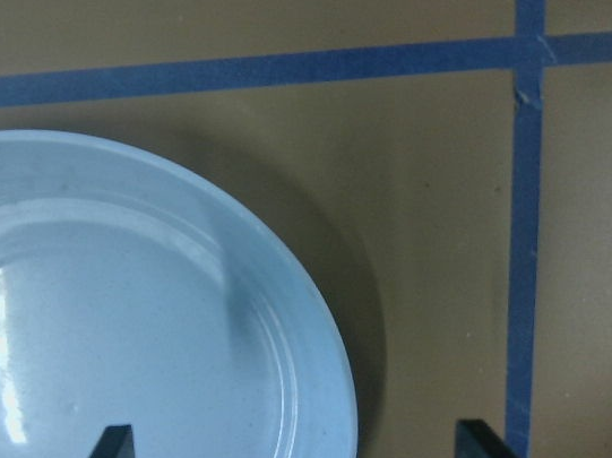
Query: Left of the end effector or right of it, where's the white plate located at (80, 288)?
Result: Left
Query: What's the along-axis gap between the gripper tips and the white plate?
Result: 28 mm
